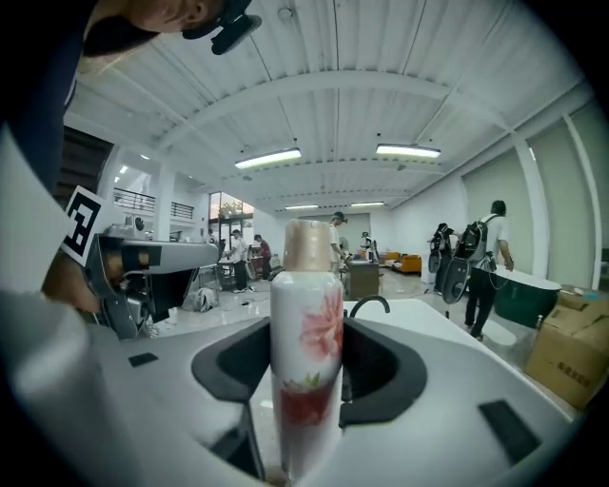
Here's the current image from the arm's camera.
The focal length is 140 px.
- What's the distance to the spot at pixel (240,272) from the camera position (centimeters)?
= 337.7
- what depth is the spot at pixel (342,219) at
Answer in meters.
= 2.576
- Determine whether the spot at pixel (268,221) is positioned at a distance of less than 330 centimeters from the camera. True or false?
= False
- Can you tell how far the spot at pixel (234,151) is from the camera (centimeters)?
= 228.5
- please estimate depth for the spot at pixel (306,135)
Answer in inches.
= 81.9
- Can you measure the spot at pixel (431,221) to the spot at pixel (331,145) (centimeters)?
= 365.8
